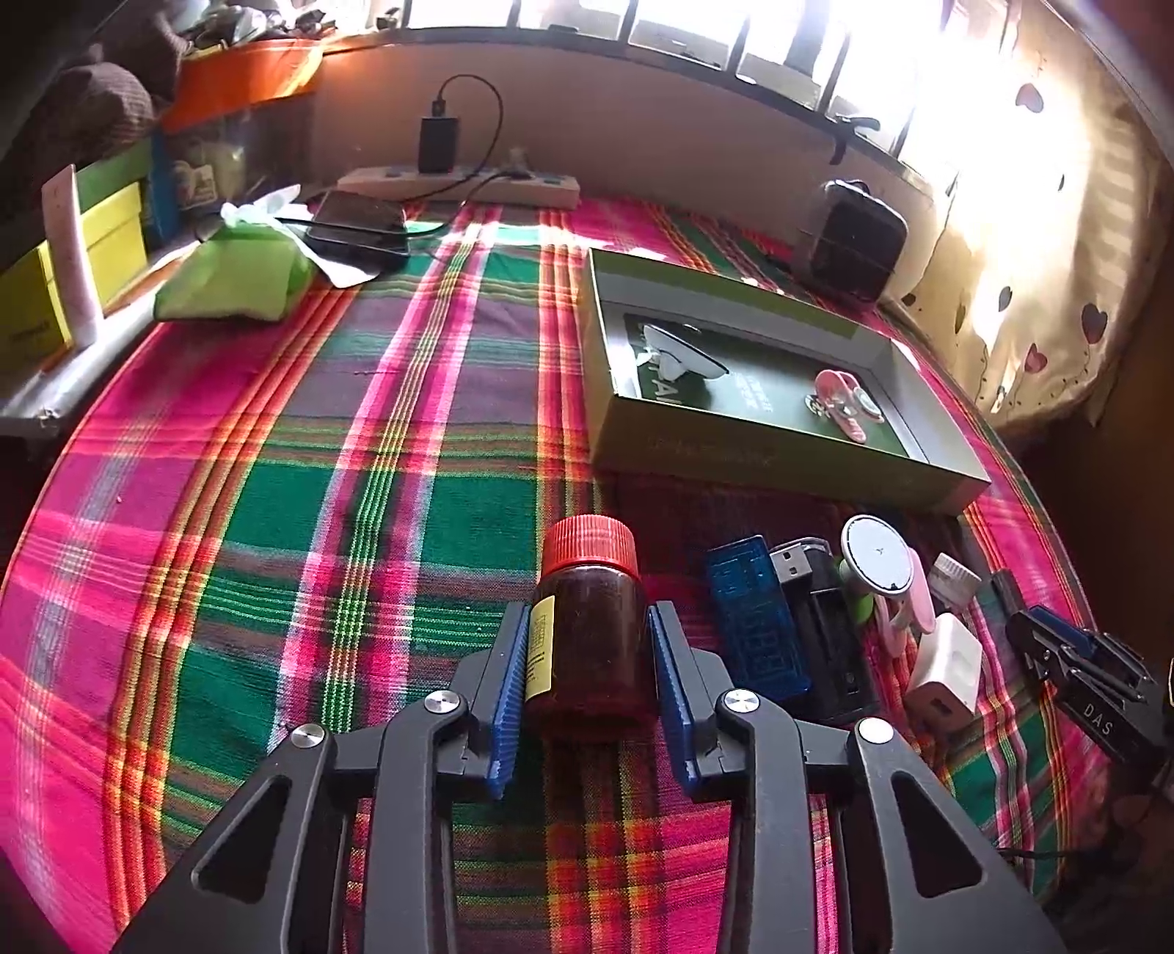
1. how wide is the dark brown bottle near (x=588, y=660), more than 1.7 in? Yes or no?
No
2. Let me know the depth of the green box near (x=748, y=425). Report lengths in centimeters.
~16 cm
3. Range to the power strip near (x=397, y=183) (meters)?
~0.34 m
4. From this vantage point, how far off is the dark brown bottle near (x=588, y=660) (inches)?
~4 in
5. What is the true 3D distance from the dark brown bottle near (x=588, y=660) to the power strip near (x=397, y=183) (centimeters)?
~47 cm
